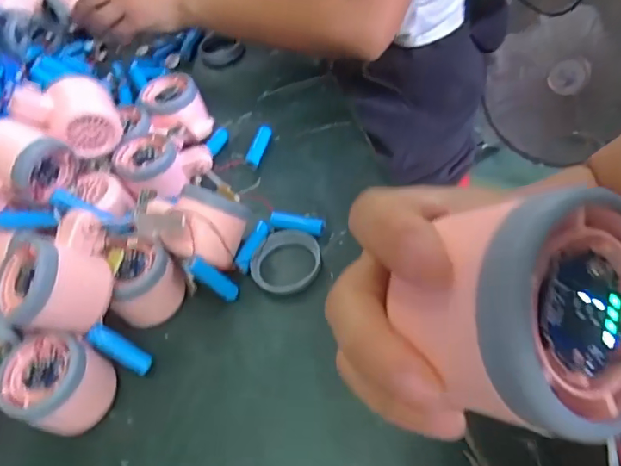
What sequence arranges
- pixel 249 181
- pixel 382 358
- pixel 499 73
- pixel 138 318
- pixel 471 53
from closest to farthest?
1. pixel 382 358
2. pixel 138 318
3. pixel 249 181
4. pixel 471 53
5. pixel 499 73

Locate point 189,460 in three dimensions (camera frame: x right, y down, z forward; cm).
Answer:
(-8.1, 15.2, 33.7)

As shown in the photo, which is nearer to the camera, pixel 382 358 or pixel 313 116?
pixel 382 358

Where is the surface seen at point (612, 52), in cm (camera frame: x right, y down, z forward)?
(91.4, -54.3, 148.7)

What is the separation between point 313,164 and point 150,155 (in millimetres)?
152

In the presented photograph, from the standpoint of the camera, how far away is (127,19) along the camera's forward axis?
0.60m

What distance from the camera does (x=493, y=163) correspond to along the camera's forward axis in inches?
58.71

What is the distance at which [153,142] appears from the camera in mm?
484

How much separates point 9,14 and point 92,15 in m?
0.18

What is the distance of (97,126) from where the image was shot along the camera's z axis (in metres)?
0.46

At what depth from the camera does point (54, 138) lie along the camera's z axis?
43.1 centimetres

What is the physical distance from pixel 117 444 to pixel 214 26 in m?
0.45

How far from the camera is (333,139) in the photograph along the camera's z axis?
1.705ft

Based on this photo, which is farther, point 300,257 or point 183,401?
point 300,257

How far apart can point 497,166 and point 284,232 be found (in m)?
1.21

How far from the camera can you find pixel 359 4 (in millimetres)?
499

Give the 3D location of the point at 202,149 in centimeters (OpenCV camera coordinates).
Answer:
(-10.1, -7.8, 49.0)

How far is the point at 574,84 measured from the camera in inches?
47.03

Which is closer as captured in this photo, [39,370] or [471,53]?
[39,370]

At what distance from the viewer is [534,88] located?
4.409 feet

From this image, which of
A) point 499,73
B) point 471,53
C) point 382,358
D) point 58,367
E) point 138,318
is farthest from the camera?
point 499,73

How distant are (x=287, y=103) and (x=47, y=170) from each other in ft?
0.84

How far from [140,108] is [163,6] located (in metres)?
0.15
